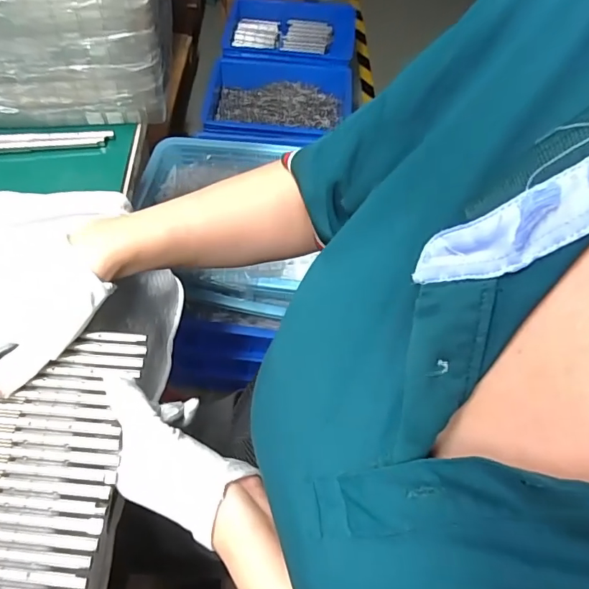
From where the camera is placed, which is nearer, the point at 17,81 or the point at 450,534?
the point at 450,534

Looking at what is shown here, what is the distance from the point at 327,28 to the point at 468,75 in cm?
158.2

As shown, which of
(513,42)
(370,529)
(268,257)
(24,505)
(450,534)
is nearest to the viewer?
(450,534)

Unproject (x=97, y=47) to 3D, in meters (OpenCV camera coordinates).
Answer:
(-0.170, -0.209, 0.386)

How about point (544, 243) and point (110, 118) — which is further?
point (110, 118)

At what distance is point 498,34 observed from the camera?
0.232 m

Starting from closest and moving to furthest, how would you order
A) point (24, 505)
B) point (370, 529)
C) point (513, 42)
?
1. point (370, 529)
2. point (513, 42)
3. point (24, 505)

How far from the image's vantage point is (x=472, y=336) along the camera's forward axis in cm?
19.2

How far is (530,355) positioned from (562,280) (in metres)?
0.029

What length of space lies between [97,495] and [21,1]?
0.379 meters

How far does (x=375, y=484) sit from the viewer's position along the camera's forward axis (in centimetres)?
20.8

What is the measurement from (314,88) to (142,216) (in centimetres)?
125.5

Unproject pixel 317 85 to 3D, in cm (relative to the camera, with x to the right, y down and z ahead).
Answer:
(4.8, -61.7, 147.2)

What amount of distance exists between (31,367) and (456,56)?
0.305m

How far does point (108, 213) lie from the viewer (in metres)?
0.397

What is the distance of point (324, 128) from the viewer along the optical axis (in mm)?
1361

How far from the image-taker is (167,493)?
0.274m

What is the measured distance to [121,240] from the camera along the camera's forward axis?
1.072 ft

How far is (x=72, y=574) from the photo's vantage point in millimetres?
245

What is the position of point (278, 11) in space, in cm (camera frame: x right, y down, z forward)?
(-7.4, -90.1, 157.6)

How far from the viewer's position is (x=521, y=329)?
0.191 metres

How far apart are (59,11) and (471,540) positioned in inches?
17.53

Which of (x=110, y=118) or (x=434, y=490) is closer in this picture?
(x=434, y=490)
